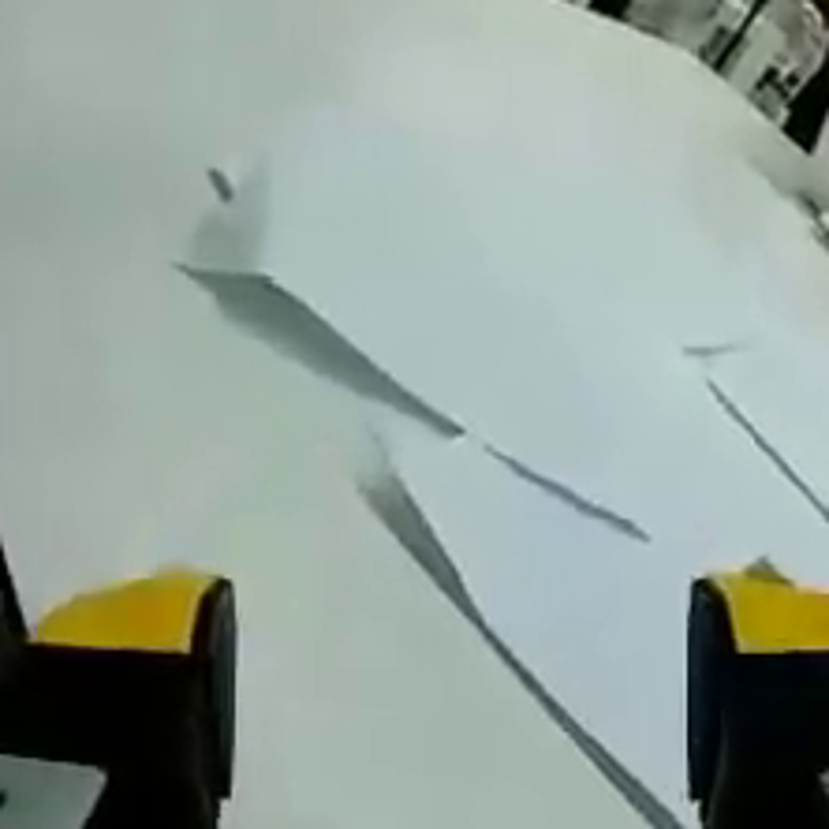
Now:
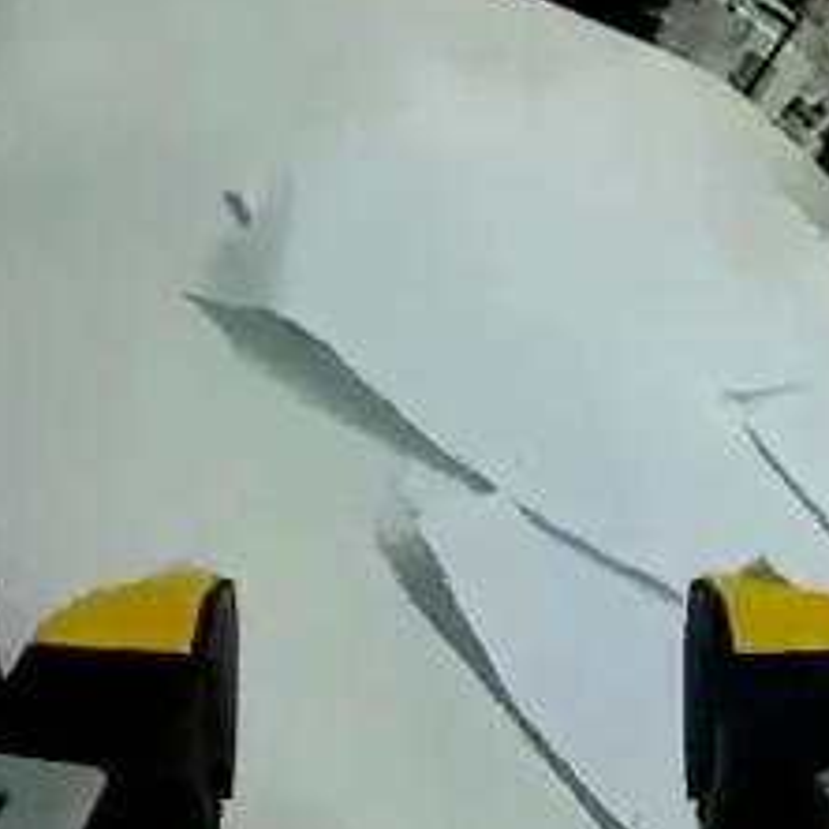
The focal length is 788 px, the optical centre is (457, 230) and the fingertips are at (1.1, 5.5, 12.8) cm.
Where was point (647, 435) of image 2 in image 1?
[615, 389]
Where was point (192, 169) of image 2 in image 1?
[175, 149]
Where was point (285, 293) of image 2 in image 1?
[267, 259]
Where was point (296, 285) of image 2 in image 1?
[277, 252]
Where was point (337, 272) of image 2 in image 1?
[319, 241]
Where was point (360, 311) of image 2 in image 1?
[340, 276]
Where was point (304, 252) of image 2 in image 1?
[284, 222]
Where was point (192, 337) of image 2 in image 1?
[180, 302]
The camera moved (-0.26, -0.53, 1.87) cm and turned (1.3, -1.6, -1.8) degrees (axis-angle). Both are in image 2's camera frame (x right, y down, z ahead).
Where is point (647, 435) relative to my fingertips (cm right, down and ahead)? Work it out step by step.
Same point in image 1: (615, 389)
Lens distortion: too large to triangulate
Depth ≈ 31.6 cm
Right of the camera ≈ 8.0 cm
Down from the camera ≈ 8.6 cm
From the fingertips = (right, down, depth) − fingertips = (8.0, 8.6, 31.6) − (1.1, 5.5, 12.8) = (6.9, 3.1, 18.8) cm
Between the fingers? no
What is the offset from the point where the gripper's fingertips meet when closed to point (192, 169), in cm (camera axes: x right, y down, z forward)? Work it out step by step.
Same point in image 1: (175, 149)
Lens distortion: too large to triangulate
Depth ≈ 29.9 cm
Right of the camera ≈ -10.5 cm
Down from the camera ≈ -2.4 cm
From the fingertips = (right, down, depth) − fingertips = (-10.5, -2.4, 29.9) − (1.1, 5.5, 12.8) = (-11.6, -7.9, 17.1) cm
Between the fingers? no
